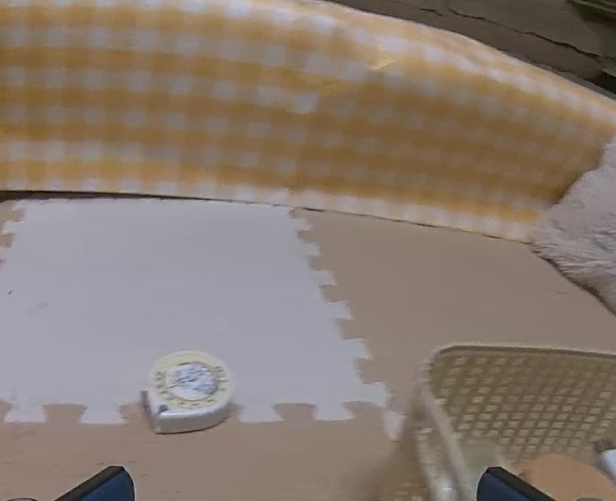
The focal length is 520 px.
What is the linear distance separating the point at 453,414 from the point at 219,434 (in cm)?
13.2

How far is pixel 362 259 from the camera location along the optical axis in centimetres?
50.0

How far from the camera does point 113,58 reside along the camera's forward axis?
42.7cm

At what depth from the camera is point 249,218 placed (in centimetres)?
52.6

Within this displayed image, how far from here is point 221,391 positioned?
288mm

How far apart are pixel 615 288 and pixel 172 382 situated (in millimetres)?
503

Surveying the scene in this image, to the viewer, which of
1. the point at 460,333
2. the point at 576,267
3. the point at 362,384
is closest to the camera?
the point at 362,384

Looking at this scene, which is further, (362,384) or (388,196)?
(388,196)

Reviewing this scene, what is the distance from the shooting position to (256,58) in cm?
45.5

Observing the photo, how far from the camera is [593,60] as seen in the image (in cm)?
176.3

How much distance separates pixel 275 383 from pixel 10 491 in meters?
0.18

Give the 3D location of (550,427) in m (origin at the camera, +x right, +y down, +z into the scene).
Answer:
(0.152, 0.104, 0.283)

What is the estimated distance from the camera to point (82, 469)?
23.6 centimetres

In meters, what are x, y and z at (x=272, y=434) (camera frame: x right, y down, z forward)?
(-0.021, 0.106, 0.288)

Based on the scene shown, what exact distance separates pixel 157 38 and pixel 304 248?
0.789ft

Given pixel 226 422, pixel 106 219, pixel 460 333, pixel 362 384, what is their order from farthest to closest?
1. pixel 106 219
2. pixel 460 333
3. pixel 362 384
4. pixel 226 422

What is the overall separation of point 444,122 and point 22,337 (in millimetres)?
446

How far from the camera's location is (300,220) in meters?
0.54

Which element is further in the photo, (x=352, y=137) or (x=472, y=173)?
(x=472, y=173)

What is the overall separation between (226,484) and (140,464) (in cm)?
4.8

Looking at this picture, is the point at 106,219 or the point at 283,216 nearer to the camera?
the point at 106,219

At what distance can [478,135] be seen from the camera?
1.806ft

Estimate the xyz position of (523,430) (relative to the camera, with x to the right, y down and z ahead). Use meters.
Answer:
(0.131, 0.104, 0.280)
